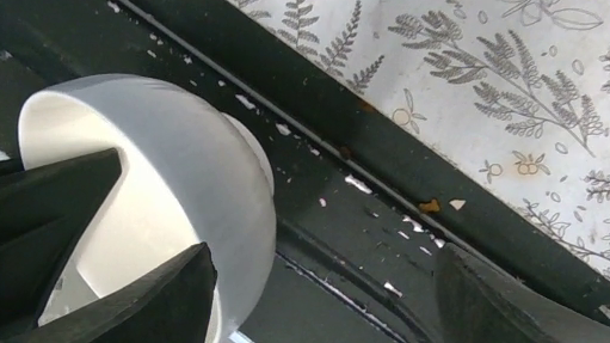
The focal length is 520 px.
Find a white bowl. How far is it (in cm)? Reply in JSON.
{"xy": [191, 194], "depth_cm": 16.4}
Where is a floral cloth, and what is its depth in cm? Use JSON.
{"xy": [581, 36], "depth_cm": 22.5}
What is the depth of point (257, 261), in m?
0.19
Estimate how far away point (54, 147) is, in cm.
21.8
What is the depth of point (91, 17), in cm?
28.3
